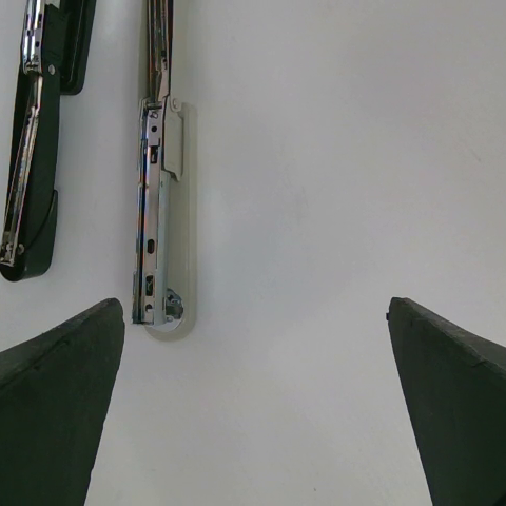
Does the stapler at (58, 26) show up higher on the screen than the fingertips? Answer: yes
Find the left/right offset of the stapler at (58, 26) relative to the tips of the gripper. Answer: left by 13.1 centimeters
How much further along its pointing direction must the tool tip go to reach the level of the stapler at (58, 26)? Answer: 22.4 centimeters
